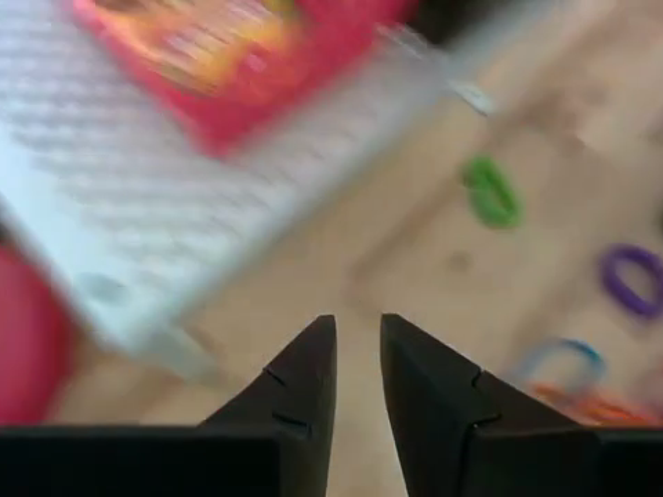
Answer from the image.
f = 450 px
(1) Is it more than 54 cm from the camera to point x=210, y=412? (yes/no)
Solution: No.
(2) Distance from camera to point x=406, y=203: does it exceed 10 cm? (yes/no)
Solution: Yes.
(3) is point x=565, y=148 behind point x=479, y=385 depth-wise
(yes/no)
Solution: Yes.
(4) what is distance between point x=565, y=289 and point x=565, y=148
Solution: 12.0 cm.
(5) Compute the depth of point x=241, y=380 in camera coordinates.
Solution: 27.6 cm.
